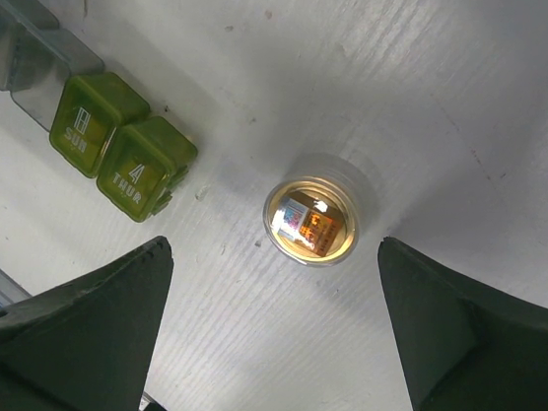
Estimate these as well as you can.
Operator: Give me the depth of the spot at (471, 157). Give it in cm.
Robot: 12.8
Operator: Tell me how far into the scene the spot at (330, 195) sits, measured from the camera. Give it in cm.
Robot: 14.3
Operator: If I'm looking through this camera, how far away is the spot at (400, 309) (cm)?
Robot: 12.4
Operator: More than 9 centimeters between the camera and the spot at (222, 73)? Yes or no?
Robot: Yes.
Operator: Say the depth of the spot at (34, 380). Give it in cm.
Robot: 6.7
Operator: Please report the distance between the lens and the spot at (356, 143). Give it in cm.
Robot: 14.2
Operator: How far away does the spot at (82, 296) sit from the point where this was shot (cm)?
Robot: 8.8
